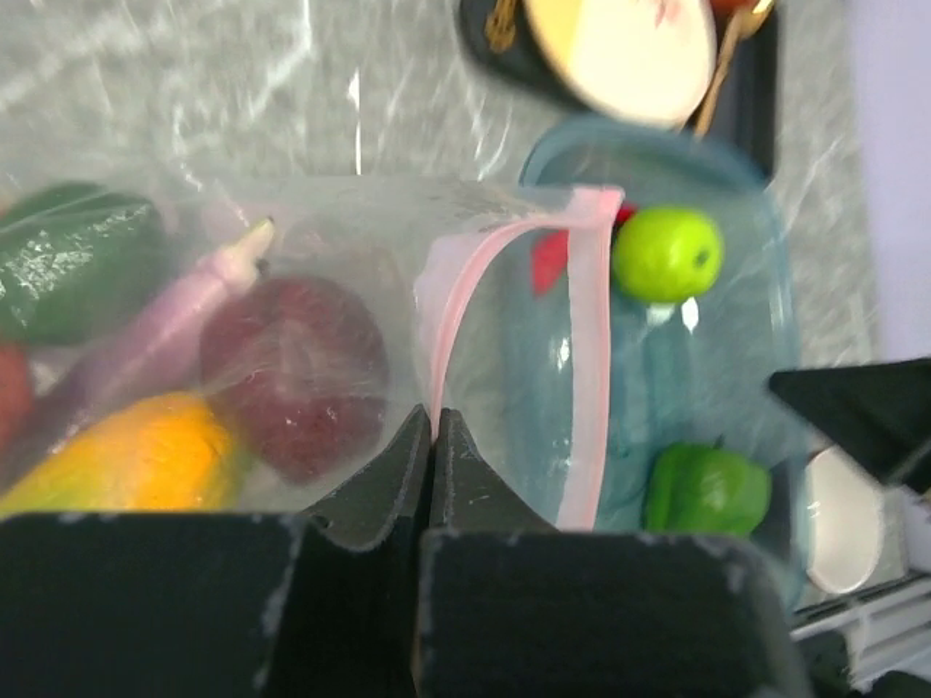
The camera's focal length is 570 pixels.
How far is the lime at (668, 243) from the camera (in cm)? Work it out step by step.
Real span ≈ 6.8 cm
Edges: (668, 208), (668, 301)
Span in pixels = 301 − 208 = 93 px
Distance from the camera = focal length × real span ÷ span in pixels = 570 × 6.8 ÷ 93 = 41.7 cm
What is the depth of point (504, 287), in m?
0.404
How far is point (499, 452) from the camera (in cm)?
40.2
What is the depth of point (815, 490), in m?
0.500
